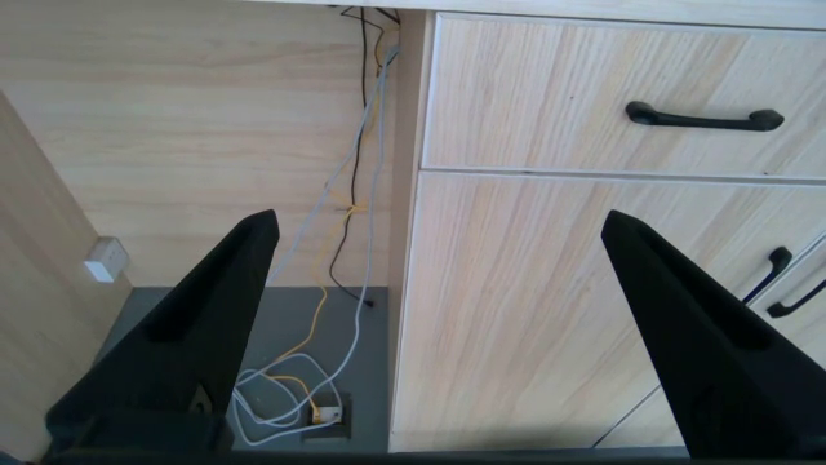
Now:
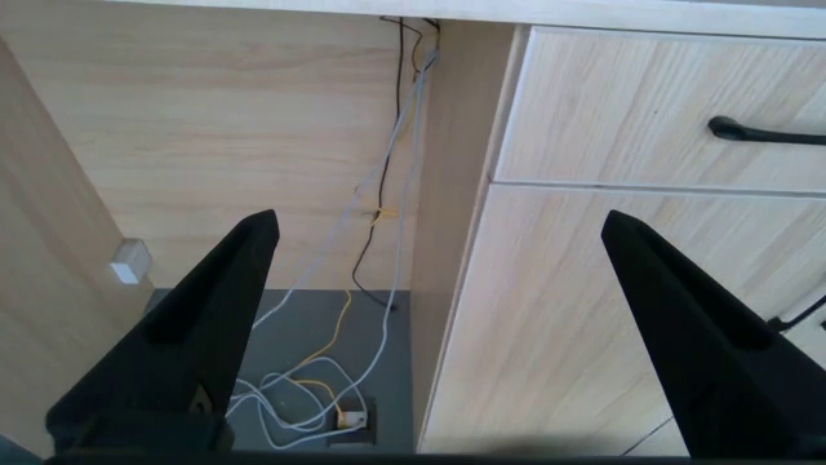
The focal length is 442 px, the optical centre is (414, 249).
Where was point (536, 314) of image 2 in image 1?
[485, 303]
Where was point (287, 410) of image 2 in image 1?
[262, 405]
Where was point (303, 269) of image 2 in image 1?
[281, 266]
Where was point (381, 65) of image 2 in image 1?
[345, 60]
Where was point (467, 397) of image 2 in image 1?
[429, 388]
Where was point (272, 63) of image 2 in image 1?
[237, 60]
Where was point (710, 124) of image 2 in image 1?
[627, 109]
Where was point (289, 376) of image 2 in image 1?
[265, 372]
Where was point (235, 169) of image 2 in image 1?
[206, 167]
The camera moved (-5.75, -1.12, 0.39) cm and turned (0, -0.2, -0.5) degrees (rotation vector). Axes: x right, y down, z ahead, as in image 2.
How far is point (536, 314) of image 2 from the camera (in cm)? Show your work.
Match in image 1: (485, 303)
Lens distortion: small
Corrected for the turn = (485, 303) rotated by (0, 0.2, 0.5) degrees = (486, 304)
Disparity in x = 486 - 536 = -50 px
Pixels from centre = 486 - 414 = 72 px
Depth = (focal length · move right - pixels from centre · move ahead) / disparity = (442 · (-5.75) - 72 · 0.39) / (-50) = (-2541.5 - 28.08) / (-50) = -2569.58 / (-50) = 51.4 cm
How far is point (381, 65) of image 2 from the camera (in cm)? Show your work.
Match in image 1: (345, 60)
Lens distortion: small
Corrected for the turn = (345, 60) rotated by (0, 0.2, 0.5) degrees = (348, 60)
Disparity in x = 348 - 381 = -33 px
Pixels from centre = 348 - 414 = -66 px
Depth = (focal length · move right - pixels from centre · move ahead) / disparity = (442 · (-5.75) - (-66) · 0.39) / (-33) = (-2541.5 - (-25.74)) / (-33) = -2515.76 / (-33) = 76.2 cm
